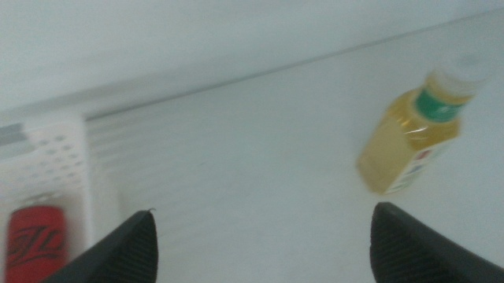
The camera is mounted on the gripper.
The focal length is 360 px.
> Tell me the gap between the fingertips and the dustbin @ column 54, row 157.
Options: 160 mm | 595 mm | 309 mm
309 mm
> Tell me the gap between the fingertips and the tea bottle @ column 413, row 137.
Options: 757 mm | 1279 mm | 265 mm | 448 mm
265 mm
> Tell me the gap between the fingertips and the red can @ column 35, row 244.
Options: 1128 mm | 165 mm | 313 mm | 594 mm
313 mm
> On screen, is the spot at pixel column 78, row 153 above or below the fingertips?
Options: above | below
above
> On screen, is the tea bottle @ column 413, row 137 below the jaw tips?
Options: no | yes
no
